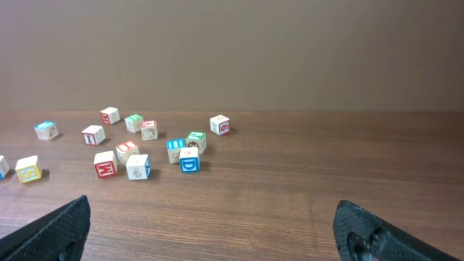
**How far in front of the end effector tip, along its axis, is the yellow-edged cube at (29, 172)? (Unit: m) Format: JSON**
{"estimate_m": 0.271}

**How far to the side of the end effector does the yellow-edged cube at (29, 172) lie? (Unit: m) Format: JSON Use signs: + is left.**
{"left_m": 0.307}

